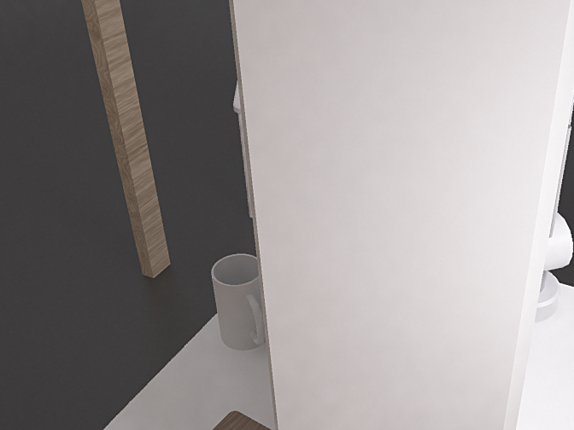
- What's the z-distance of the spot at (128, 222) from the camera in mm?
= 2768
- What is the distance between the camera and the spot at (294, 424) in mm?
= 688
- Depth check: which is nearer the camera, the mug near (238, 301) or the spot at (453, 369)?
= spot at (453, 369)
- does the spot at (254, 312) exceed 650 mm in distance from the camera
Reply YES or NO.
= YES
- If I'm looking through this camera, how far away is the spot at (65, 237) in mm?
= 2709
- Who's closer to the camera, the spot at (49, 233) or the spot at (566, 261)?
= spot at (566, 261)
- How far from the mug near (238, 301) is the spot at (128, 222) in mm?
= 1908
